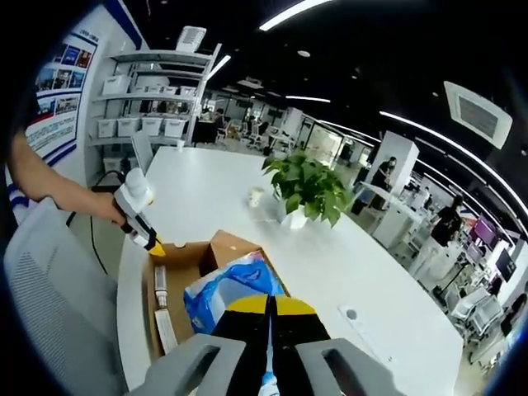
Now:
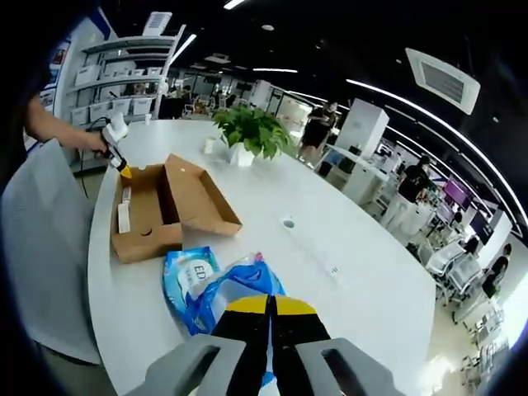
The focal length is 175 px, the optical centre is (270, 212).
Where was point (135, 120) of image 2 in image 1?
[166, 143]
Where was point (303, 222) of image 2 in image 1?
[363, 307]
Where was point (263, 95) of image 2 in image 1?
[295, 123]
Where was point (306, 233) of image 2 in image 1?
[366, 321]
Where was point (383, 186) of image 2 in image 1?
[415, 228]
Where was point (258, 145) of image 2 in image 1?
[318, 209]
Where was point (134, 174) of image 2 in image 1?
[168, 252]
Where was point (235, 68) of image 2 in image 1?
[268, 95]
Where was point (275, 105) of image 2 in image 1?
[306, 134]
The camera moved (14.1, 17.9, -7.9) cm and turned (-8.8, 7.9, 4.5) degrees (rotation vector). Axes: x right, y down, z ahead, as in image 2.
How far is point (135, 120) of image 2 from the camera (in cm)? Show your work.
Same point in image 1: (166, 143)
Lens distortion: too large to triangulate
Depth by eye ~ 140.0 cm
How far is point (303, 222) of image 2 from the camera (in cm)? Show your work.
Same point in image 1: (363, 307)
Lens distortion: too large to triangulate
Depth by eye ~ 61.3 cm
